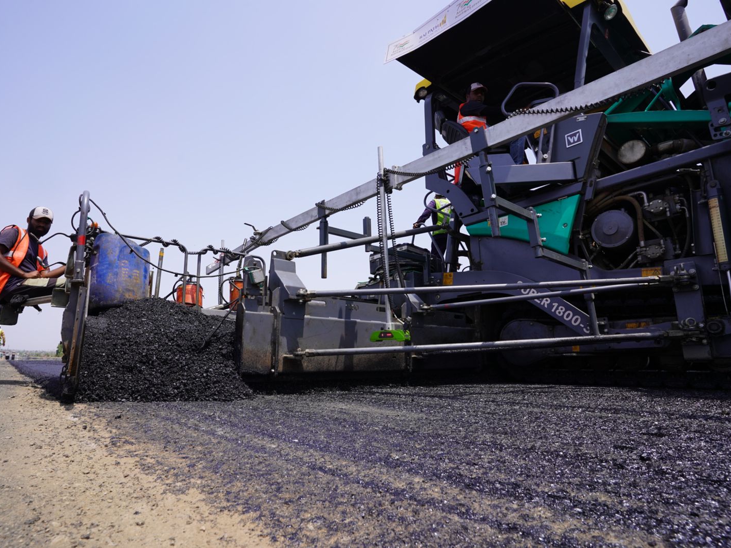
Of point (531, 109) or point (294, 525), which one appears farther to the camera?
point (531, 109)

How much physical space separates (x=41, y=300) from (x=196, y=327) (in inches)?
68.0

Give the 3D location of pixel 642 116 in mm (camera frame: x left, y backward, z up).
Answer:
(-2304, -3883, 1311)

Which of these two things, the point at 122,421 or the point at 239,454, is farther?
the point at 122,421

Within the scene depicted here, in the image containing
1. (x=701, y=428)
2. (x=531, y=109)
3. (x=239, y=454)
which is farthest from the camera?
(x=531, y=109)

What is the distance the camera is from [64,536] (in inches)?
41.9

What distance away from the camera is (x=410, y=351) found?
342 centimetres

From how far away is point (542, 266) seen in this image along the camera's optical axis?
423cm

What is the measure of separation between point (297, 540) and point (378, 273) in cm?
478

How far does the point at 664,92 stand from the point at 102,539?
5.15m

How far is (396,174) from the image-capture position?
418 cm

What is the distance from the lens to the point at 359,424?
2.35m

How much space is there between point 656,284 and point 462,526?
10.1ft

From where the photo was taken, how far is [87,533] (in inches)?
42.8

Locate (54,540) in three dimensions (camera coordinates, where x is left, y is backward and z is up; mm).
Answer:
(727, -1041, -623)

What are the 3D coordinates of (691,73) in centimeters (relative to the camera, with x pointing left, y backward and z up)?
(-282, -405, 174)

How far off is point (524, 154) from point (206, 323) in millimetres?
3465

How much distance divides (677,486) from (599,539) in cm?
51

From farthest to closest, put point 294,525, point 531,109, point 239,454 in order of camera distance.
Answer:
1. point 531,109
2. point 239,454
3. point 294,525

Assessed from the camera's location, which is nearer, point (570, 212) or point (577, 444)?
point (577, 444)

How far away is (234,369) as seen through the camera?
3.48m

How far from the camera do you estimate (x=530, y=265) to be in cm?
431

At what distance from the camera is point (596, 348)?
3871 millimetres
